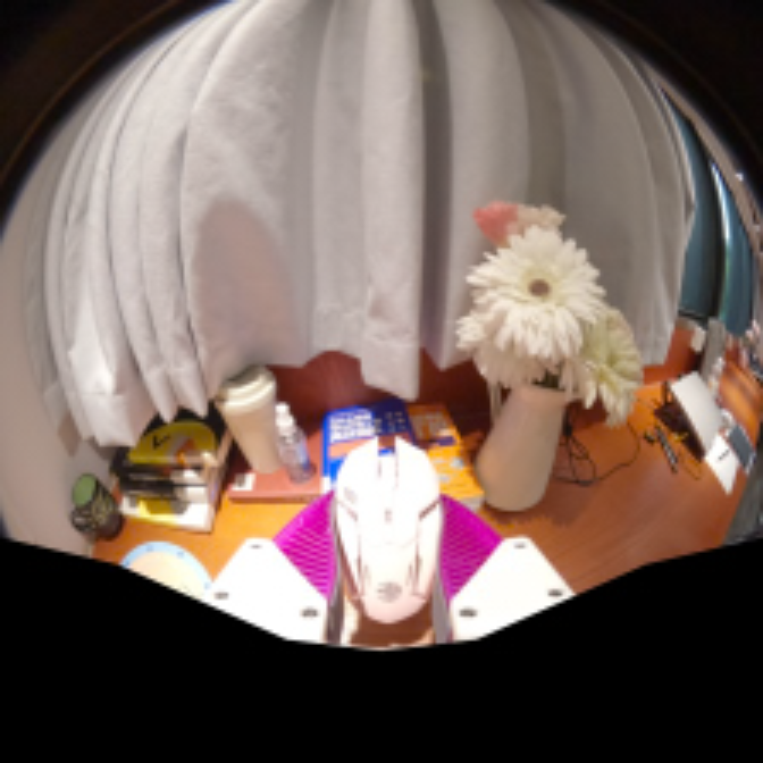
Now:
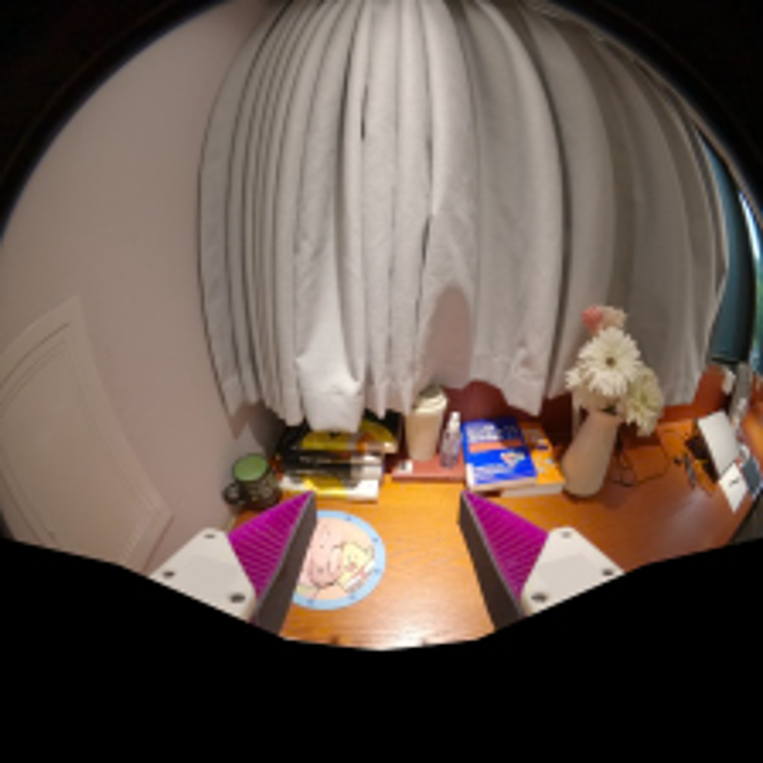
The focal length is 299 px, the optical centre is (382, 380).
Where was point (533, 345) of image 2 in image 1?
[381, 277]
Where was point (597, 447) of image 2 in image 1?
[531, 442]
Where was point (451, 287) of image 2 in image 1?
[223, 204]
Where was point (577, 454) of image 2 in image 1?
[501, 451]
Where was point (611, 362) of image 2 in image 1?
[541, 289]
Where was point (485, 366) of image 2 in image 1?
[336, 327]
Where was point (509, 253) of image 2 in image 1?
[351, 154]
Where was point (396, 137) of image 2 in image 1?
out of view
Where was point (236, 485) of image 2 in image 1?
[77, 510]
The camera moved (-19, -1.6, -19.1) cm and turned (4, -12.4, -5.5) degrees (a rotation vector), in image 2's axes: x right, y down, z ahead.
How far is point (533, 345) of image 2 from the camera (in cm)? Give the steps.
Match in image 1: (381, 277)
Lens distortion: too large to triangulate
Depth by eye: about 45.7 cm
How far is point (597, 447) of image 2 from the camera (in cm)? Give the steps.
Match in image 1: (531, 442)
Lens distortion: too large to triangulate
Depth by eye: about 47.0 cm
